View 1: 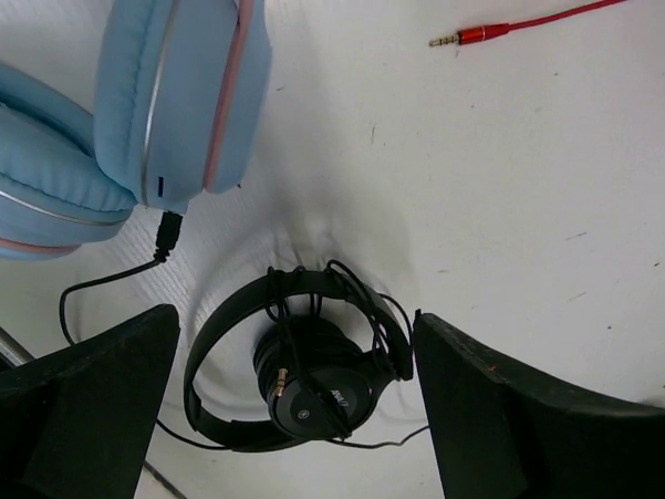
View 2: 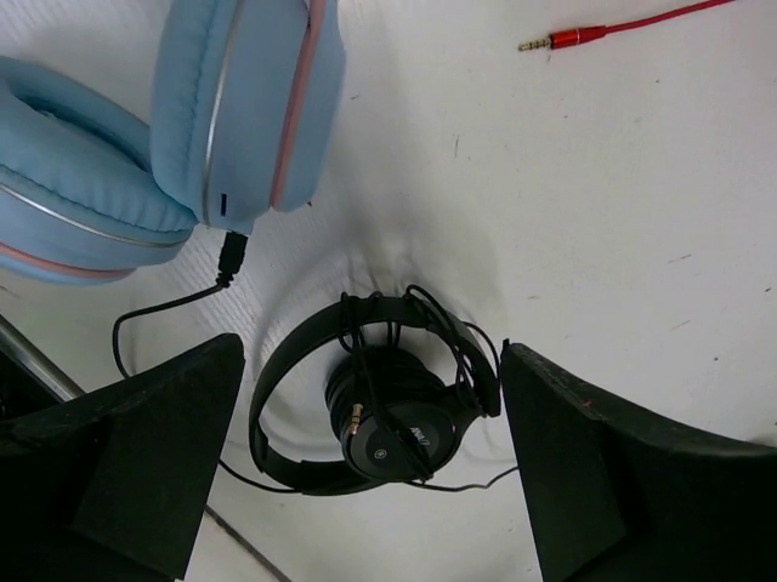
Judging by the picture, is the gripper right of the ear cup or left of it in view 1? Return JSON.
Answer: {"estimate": "right"}
